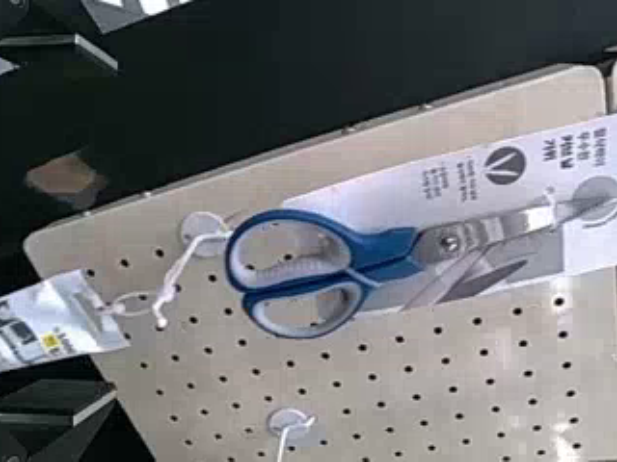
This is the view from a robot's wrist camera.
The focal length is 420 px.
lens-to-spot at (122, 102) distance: 29 centimetres
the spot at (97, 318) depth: 23 centimetres
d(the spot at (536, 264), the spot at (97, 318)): 23 centimetres
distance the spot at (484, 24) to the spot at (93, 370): 41 centimetres
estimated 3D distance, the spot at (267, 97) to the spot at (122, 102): 10 centimetres
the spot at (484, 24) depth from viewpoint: 25 centimetres
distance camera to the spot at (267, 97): 28 centimetres
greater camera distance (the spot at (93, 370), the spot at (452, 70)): the spot at (93, 370)
